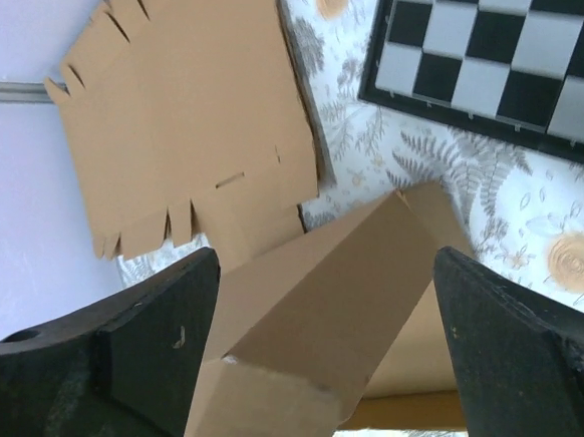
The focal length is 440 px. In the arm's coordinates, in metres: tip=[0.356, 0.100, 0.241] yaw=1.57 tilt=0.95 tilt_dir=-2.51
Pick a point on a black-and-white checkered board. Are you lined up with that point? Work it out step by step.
Black-and-white checkered board: pixel (520, 45)
Where the gripper would land if lowered straight down: (527, 187)
Error right in the picture ≈ -0.005 m
Error up in the picture ≈ 0.100 m
Picture right, in the arm's axes = (cos(yaw), sin(yaw)) = (cos(1.57), sin(1.57)) = (0.001, 1.000)
Picture up, in the arm's axes = (-sin(yaw), cos(yaw)) = (-1.000, 0.001)
Move = error right · picture right + error up · picture up = -0.005 · (0.001, 1.000) + 0.100 · (-1.000, 0.001) = (-0.100, -0.005) m
New position = tip + move = (0.356, 0.100) + (-0.100, -0.005) = (0.256, 0.095) m
Length of the move = √((-0.100)² + (-0.005)²) = 0.100 m
Lined up (within 0.02 m)? 0.100 ≥ 0.02, so no
